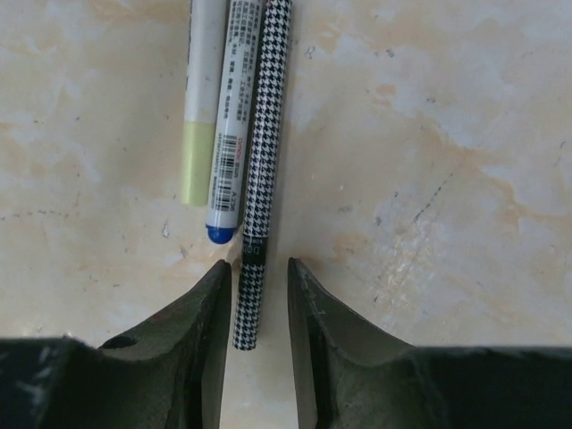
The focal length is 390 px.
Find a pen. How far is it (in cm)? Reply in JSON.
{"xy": [245, 20], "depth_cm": 13.2}
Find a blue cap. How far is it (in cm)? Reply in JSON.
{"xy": [221, 234], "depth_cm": 14.3}
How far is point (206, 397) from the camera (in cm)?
8.8
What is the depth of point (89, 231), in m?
0.159
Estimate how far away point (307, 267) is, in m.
0.151
